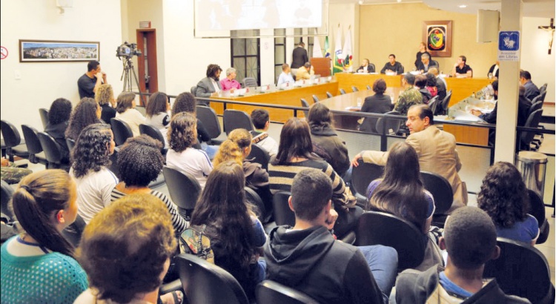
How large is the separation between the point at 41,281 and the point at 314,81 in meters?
11.4

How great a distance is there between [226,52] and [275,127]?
20.9 ft

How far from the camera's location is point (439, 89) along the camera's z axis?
999 cm

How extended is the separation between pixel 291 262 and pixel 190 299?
479 millimetres

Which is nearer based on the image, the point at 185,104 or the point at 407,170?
the point at 407,170

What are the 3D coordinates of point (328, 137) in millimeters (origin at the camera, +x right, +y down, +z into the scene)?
(397, -115, 4375)

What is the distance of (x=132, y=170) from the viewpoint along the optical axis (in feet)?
9.26

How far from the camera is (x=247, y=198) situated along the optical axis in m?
3.46

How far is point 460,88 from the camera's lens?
491 inches

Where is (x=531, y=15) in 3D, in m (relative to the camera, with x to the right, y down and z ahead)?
(5.15, -2.78, 11.19)

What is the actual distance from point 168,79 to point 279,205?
8.59 m

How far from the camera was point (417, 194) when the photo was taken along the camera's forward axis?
2967mm

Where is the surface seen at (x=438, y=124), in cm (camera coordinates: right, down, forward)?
(175, -29, 601)

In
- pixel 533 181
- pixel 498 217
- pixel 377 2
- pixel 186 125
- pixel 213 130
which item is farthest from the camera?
pixel 377 2

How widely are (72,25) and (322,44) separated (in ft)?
34.1

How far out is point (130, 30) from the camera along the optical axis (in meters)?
12.3

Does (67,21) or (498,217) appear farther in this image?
(67,21)

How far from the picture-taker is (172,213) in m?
2.78

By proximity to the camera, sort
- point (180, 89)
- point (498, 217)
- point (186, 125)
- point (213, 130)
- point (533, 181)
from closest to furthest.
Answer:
point (498, 217)
point (186, 125)
point (533, 181)
point (213, 130)
point (180, 89)

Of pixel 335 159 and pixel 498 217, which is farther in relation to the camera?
pixel 335 159

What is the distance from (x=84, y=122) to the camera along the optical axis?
16.1 ft

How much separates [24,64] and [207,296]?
6861 millimetres

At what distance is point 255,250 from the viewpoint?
8.06ft
